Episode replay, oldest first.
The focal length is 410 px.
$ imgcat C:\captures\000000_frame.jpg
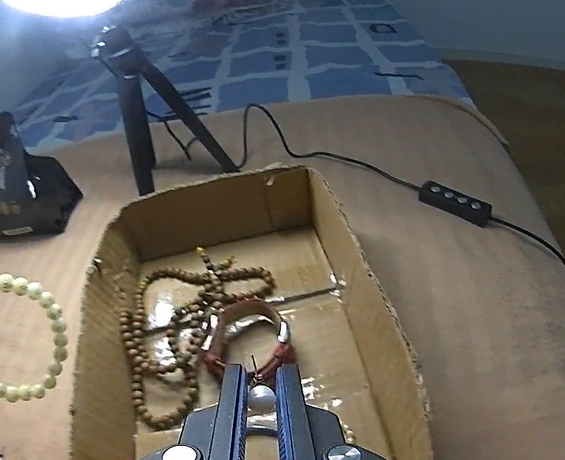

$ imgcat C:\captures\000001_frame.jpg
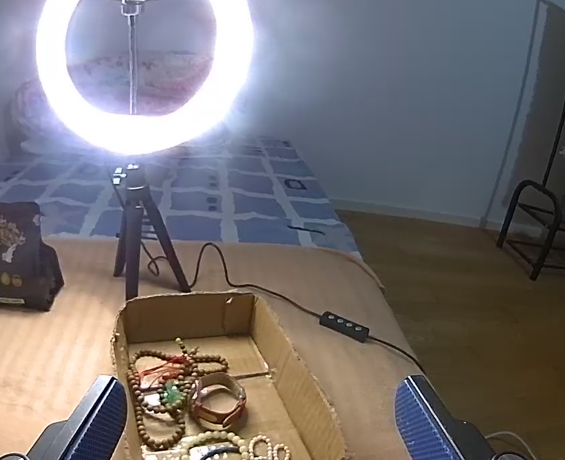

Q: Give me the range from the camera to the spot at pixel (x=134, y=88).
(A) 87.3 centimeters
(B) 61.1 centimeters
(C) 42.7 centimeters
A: C
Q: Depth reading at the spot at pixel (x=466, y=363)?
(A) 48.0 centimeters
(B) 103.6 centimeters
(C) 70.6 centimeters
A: B
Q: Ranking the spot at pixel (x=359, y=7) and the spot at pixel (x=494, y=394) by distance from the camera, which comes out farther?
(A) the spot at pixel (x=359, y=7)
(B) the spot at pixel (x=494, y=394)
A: A
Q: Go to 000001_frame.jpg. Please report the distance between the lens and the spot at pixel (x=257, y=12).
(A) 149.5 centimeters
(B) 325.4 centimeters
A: A
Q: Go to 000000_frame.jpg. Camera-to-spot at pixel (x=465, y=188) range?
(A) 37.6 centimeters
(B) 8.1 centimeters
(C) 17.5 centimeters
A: A
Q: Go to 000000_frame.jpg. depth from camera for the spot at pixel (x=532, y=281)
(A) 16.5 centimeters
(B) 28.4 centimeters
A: B
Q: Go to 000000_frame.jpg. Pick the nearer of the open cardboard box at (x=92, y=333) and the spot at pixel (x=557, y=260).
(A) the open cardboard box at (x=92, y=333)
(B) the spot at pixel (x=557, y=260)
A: A
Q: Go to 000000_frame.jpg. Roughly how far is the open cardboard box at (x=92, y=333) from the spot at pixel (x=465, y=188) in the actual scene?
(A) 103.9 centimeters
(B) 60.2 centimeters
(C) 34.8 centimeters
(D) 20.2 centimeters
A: C
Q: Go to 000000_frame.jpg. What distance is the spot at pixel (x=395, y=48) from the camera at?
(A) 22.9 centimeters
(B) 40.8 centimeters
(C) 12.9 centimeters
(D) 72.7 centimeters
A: D
